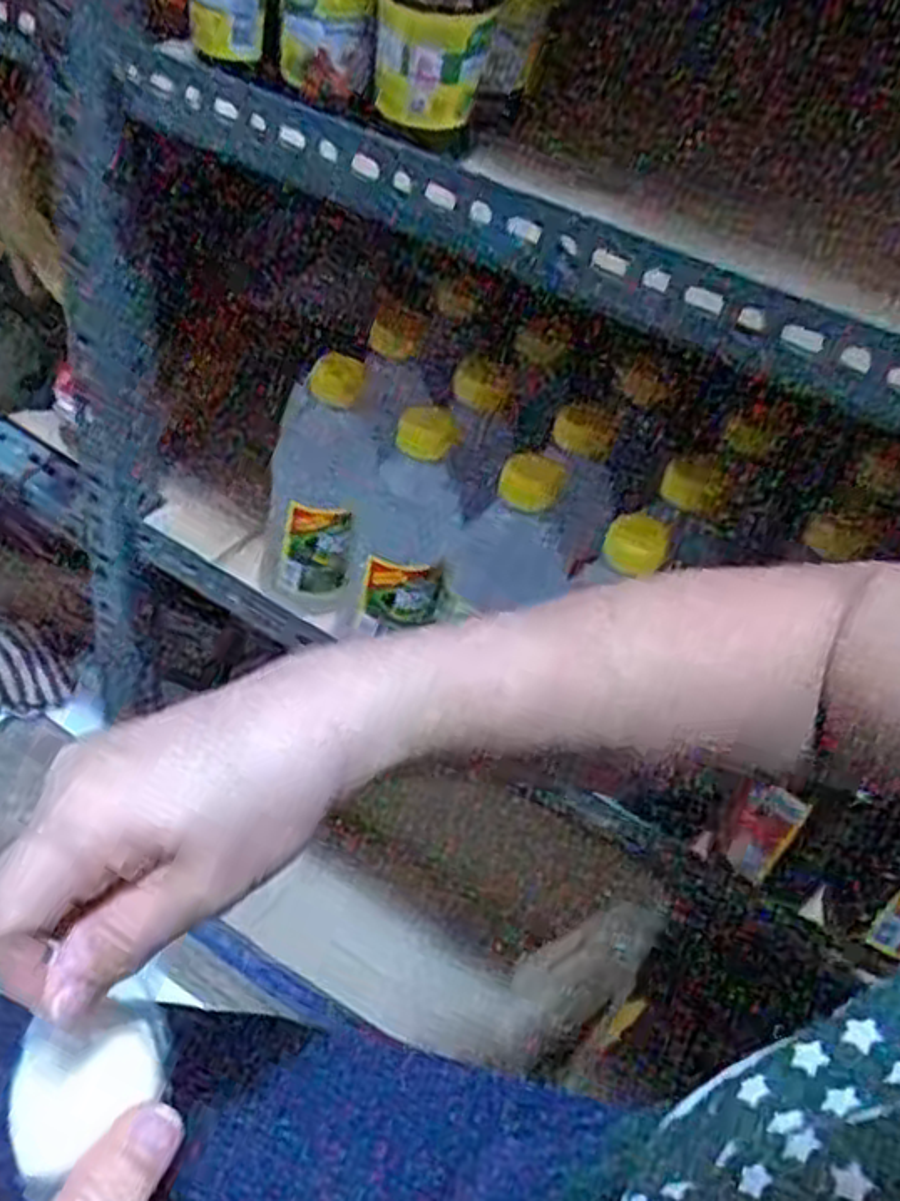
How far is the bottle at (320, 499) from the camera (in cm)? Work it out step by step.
Edges: (346, 356), (292, 605)
True span ≈ 15.5 cm
Span in pixels = sqrt((346 - 292)^2 + (605 - 356)^2) = 255 px
Focal length ≈ 1100 px
Distance from the camera = focal length * true span / span in pixels = 1100 * 15.5 / 255 = 66.9 cm
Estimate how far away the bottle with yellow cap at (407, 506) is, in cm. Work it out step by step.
Edges: (429, 404), (399, 628)
True span ≈ 13.1 cm
Span in pixels = sqrt((429 - 399)^2 + (628 - 404)^2) = 226 px
Distance from the camera = focal length * true span / span in pixels = 1100 * 13.1 / 226 = 63.8 cm
